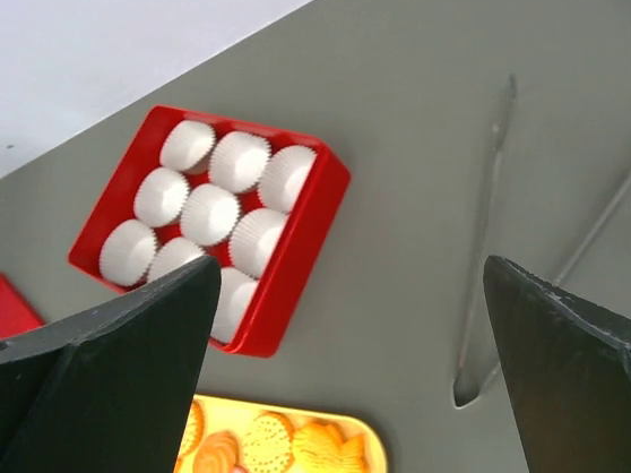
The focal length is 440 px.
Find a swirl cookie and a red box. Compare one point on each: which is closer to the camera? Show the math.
Swirl cookie: pixel (320, 450), depth ≈ 33.7 cm
Red box: pixel (265, 323), depth ≈ 37.7 cm
Depths: 33.7 < 37.7
Answer: swirl cookie
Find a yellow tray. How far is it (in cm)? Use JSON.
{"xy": [224, 415], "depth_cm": 39.3}
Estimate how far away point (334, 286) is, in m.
0.405
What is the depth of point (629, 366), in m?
0.071
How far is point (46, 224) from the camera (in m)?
0.602
